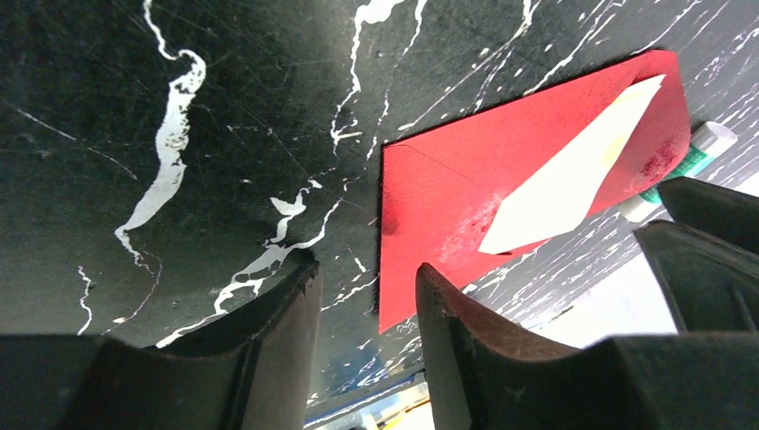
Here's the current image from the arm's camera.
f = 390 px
sideways alignment to the green-and-white glue stick = 21 cm right
the envelope near [456, 167] depth along approach from the gripper tips = 2 cm
hand lateral shift for the envelope near [456, 167] = 3 cm right
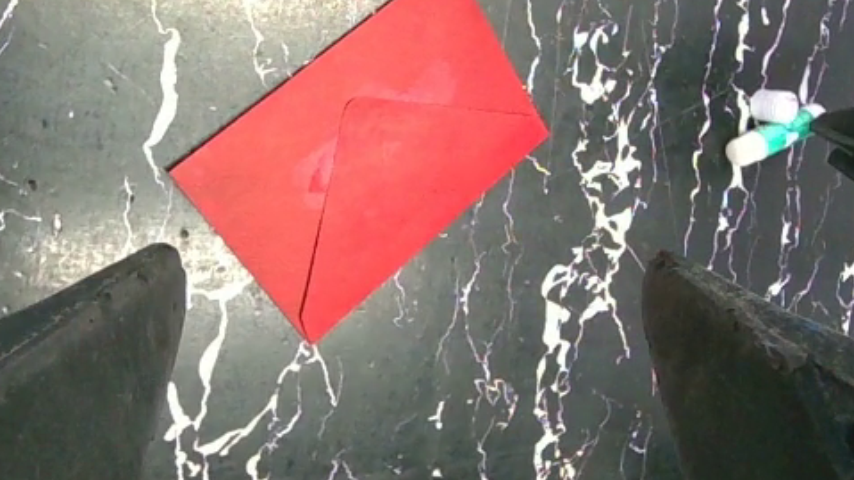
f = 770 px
sideways alignment to the green glue stick near [769, 140] = 22 cm right
the green glue stick near [769, 140] depth along approach from the gripper tips = 24 cm
hand lateral shift for the dark red paper envelope = 3 cm left
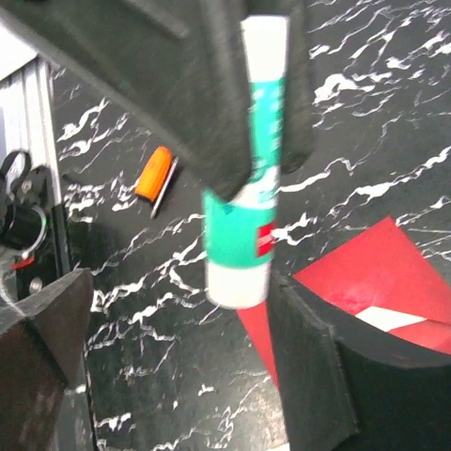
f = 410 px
sideways alignment to the small white cap near [265, 28] = 2 cm right
the envelope depth along approach from the gripper tips = 11 cm
hand lateral shift for the envelope = 16 cm right
